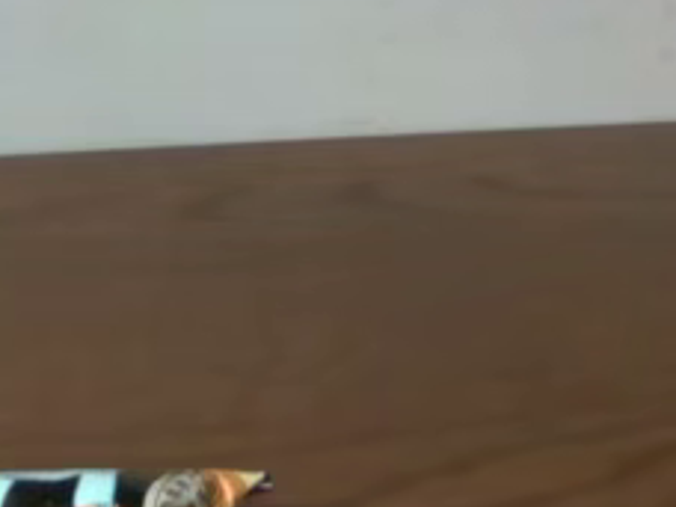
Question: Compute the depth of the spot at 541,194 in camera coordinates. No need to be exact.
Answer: 54 cm from the camera.

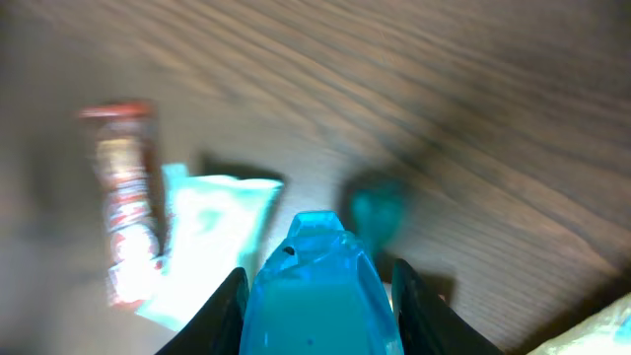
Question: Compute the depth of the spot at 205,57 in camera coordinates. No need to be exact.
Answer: 25 cm from the camera.

